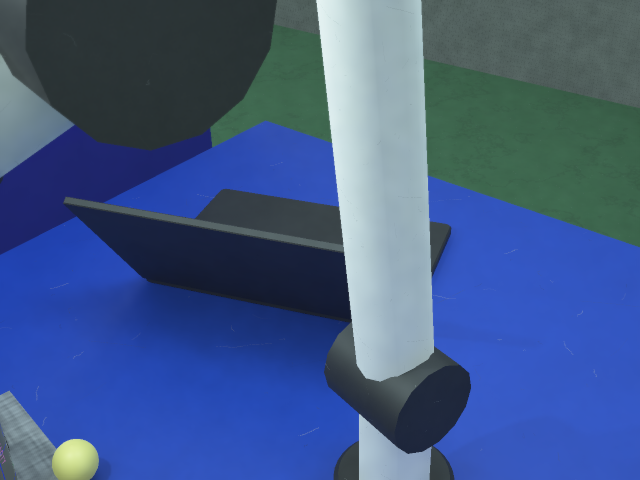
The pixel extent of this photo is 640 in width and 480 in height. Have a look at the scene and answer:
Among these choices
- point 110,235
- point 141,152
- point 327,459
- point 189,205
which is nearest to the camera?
point 327,459

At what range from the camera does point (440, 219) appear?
1127 millimetres

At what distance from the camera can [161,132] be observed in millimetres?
252

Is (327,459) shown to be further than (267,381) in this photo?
No

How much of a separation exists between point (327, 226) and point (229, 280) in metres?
0.207

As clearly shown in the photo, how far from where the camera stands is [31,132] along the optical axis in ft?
0.875

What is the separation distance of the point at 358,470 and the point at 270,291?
260 millimetres

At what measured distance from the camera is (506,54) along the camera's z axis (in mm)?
3569

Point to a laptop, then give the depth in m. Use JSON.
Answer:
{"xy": [241, 250], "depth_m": 0.826}

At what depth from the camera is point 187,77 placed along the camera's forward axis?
0.817 ft

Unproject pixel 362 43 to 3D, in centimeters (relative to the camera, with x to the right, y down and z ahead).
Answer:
(2.3, -10.8, 47.1)

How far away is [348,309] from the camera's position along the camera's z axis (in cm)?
90.9

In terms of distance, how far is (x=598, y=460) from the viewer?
30.39 inches

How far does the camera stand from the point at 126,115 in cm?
24.2

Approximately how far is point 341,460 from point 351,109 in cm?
35.3

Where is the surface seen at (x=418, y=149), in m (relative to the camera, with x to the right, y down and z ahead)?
(0.060, -0.055, 0.522)

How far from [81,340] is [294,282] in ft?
0.819

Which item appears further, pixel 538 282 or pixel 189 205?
pixel 189 205
